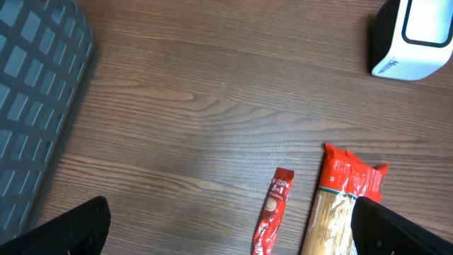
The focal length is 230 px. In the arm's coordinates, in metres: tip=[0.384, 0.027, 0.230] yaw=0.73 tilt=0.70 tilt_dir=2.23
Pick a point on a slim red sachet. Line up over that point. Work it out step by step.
Slim red sachet: pixel (265, 237)
Where the gripper would land: (215, 193)
Gap right in the image ≈ 0.067 m
Gap up in the image ≈ -0.057 m
Image right, in the arm's axes = (cos(yaw), sin(yaw)) = (cos(0.73), sin(0.73)) = (0.745, 0.667)
Image up, in the arm's axes = (-sin(yaw), cos(yaw)) = (-0.667, 0.745)
Move = gap right × image right + gap up × image up = 0.067 × (0.745, 0.667) + (-0.057) × (-0.667, 0.745) = (0.088, 0.002) m
Target = tip + move = (0.384, 0.027) + (0.088, 0.002) = (0.472, 0.029) m
Length of the move = √(0.088² + 0.002²) = 0.088 m
Lined up before moving (within 0.02 m)? 0.088 ≥ 0.02, so no
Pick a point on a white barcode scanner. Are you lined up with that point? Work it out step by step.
White barcode scanner: pixel (413, 45)
Where the gripper would land: (215, 193)
Gap right in the image ≈ 0.271 m
Gap up in the image ≈ 0.204 m
Image right, in the arm's axes = (cos(yaw), sin(yaw)) = (cos(0.73), sin(0.73)) = (0.745, 0.667)
Image up, in the arm's axes = (-sin(yaw), cos(yaw)) = (-0.667, 0.745)
Move = gap right × image right + gap up × image up = 0.271 × (0.745, 0.667) + 0.204 × (-0.667, 0.745) = (0.066, 0.333) m
Target = tip + move = (0.384, 0.027) + (0.066, 0.333) = (0.450, 0.360) m
Length of the move = √(0.066² + 0.333²) = 0.339 m
Lined up (within 0.02 m)? 0.339 ≥ 0.02, so no
